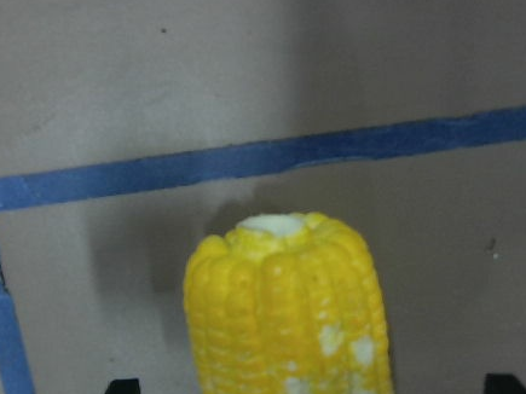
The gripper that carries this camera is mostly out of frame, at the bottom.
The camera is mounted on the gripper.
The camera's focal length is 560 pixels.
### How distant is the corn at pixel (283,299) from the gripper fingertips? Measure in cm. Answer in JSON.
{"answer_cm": 4.7}

